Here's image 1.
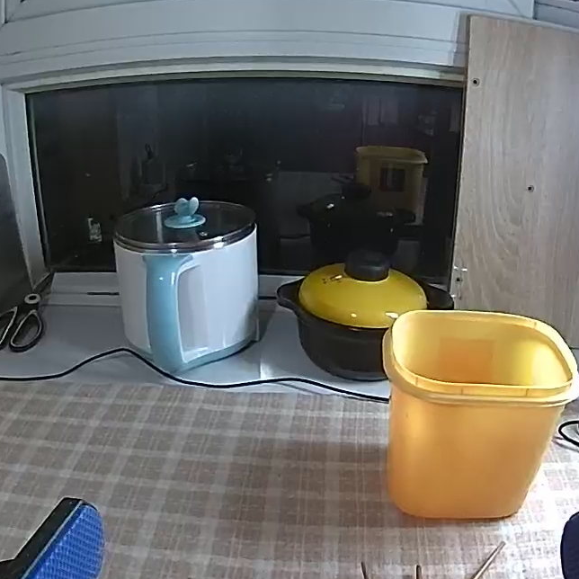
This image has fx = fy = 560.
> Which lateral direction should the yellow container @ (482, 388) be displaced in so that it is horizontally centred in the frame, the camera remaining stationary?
Left.
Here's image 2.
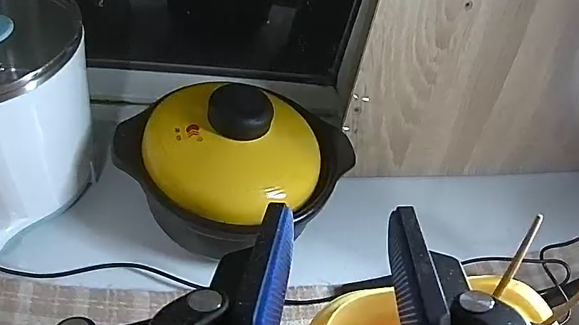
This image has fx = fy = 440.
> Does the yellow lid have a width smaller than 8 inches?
Yes.
